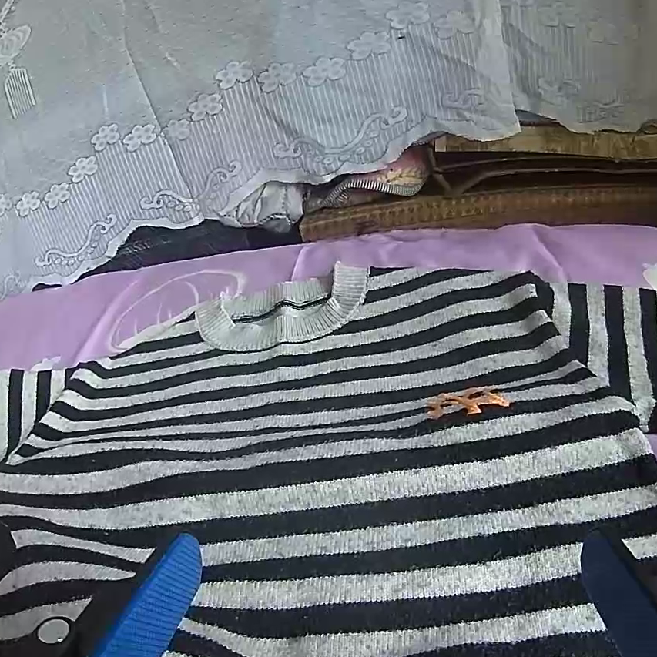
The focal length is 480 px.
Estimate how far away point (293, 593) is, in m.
0.192
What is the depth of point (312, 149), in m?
0.540
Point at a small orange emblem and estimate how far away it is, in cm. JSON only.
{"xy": [467, 404], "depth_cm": 26.0}
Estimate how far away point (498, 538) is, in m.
0.199
